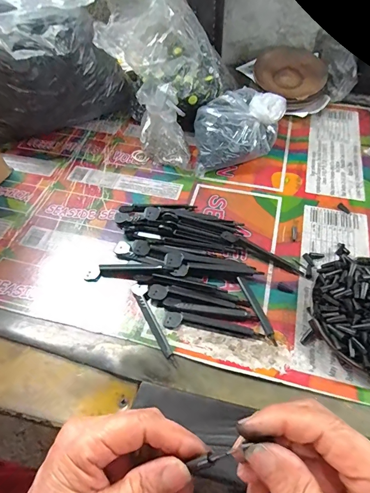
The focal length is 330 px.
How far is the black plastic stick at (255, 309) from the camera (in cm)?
31.5
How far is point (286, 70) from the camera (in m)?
0.53
